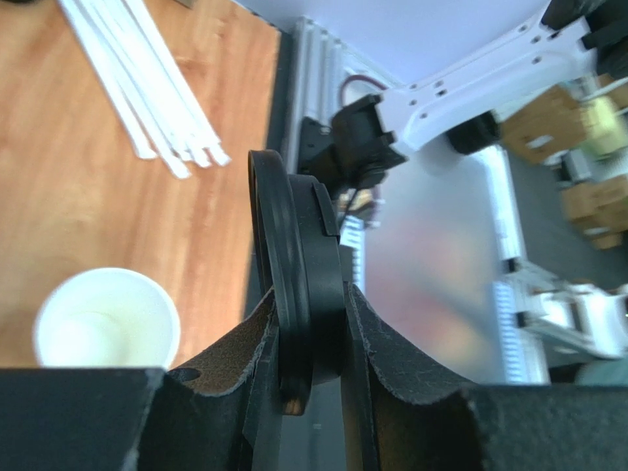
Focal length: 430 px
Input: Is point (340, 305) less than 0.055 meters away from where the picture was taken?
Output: No.
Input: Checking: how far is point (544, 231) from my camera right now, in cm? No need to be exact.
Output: Approximately 307 centimeters.
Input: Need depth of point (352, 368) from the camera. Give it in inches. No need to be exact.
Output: 3 inches, roughly.
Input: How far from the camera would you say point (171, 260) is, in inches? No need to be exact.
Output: Maybe 17 inches.
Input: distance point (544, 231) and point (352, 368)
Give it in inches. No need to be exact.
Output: The distance is about 135 inches.
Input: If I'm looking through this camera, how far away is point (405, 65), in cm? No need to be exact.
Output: Looks like 79 centimeters.
